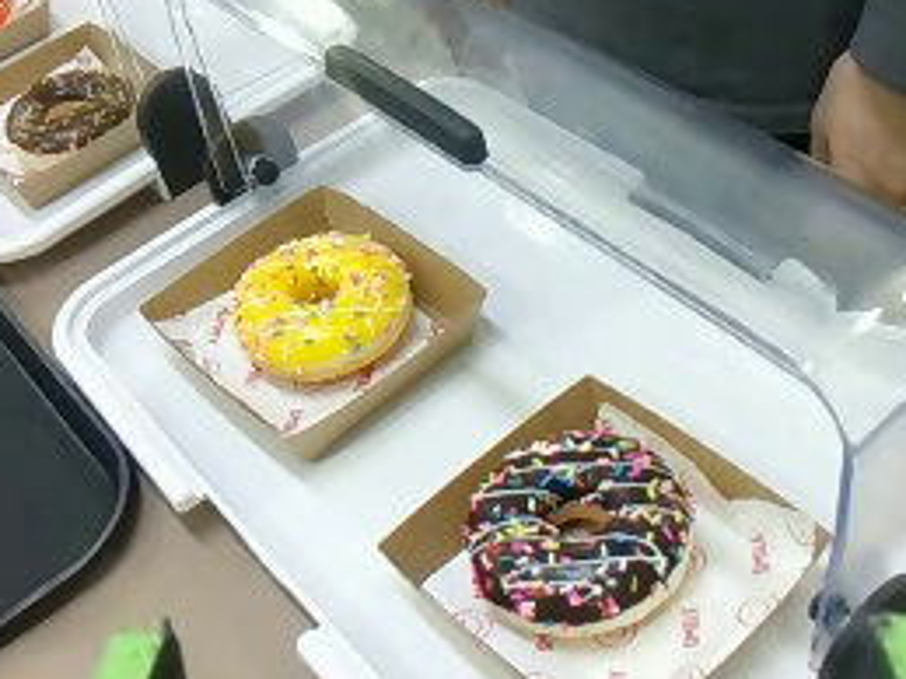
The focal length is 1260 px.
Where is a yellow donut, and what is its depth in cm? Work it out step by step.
Position in the image: (320, 302)
Edge pixels: (236, 309), (411, 309)
Size in pixels = 411 − 236 = 175 px
Real size ≈ 9.3 cm
Distance from the camera = focal length × real size / size in pixels = 1260 × 9.3 / 175 = 67.0 cm
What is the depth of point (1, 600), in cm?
56.9
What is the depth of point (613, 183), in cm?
42.4
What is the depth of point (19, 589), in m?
0.571
